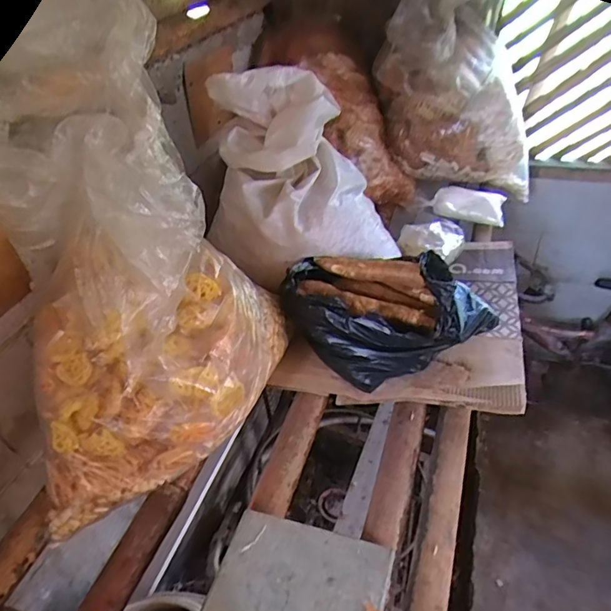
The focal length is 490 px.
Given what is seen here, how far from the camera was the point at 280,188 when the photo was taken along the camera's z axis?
2.895ft

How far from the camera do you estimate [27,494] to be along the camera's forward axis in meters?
0.835

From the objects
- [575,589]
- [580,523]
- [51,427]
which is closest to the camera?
[51,427]

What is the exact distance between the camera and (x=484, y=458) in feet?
5.485

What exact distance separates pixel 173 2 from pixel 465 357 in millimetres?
885

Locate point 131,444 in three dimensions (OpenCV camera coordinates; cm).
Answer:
(-22.8, 18.2, 64.4)

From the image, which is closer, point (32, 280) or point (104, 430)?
point (104, 430)

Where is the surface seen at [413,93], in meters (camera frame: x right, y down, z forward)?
(0.249, -0.490, 1.136)

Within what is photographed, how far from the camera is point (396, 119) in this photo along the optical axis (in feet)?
4.099

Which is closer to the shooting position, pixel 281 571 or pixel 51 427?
pixel 281 571

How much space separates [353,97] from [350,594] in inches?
41.30

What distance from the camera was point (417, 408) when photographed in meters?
0.776

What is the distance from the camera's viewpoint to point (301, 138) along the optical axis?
2.913 ft

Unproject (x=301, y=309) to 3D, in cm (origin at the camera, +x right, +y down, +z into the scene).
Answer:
(-0.7, 0.7, 82.5)

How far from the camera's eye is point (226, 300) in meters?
0.684

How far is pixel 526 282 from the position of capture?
153.0 centimetres

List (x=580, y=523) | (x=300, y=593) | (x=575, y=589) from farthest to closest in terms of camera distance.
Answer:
(x=580, y=523) → (x=575, y=589) → (x=300, y=593)

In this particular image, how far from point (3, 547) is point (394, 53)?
1184 mm

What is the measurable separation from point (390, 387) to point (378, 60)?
2.772 feet

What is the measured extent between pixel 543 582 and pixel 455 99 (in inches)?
51.95

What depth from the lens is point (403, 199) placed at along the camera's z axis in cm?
131.3

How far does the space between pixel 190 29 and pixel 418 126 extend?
0.553 metres

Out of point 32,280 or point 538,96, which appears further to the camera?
point 538,96
